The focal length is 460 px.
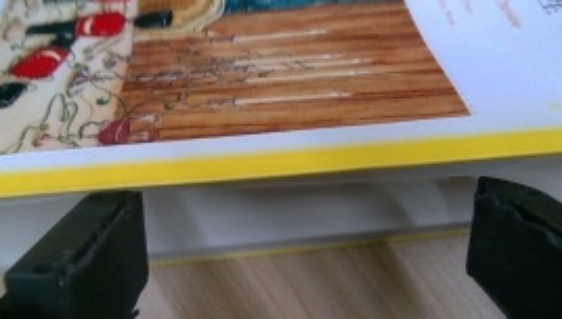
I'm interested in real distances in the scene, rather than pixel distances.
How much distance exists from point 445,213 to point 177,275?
0.069 metres

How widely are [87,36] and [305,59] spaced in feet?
0.168

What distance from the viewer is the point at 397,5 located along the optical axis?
10.5cm

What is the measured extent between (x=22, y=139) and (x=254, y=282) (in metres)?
0.064

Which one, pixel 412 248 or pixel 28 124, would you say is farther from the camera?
pixel 412 248

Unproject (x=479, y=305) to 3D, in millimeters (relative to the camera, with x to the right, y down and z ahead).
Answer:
(51, 37, 117)

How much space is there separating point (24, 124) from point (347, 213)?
0.255ft

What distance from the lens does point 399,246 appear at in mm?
122

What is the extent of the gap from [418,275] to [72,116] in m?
0.092

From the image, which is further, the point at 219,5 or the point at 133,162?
the point at 219,5

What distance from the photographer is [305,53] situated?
97mm

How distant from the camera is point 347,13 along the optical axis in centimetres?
10.4

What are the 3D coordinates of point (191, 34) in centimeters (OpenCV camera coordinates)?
(-2.0, -2.8, 10.3)

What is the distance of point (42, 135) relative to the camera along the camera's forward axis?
88mm

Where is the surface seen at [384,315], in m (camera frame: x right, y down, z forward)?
(0.026, 0.040, 0.116)

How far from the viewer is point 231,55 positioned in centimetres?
9.8

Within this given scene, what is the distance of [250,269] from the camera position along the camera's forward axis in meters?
0.119

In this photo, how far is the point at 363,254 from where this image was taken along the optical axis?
0.121 metres

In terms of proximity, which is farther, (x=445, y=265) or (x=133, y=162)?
(x=445, y=265)

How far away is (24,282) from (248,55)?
0.062 meters

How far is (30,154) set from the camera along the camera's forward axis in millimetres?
85
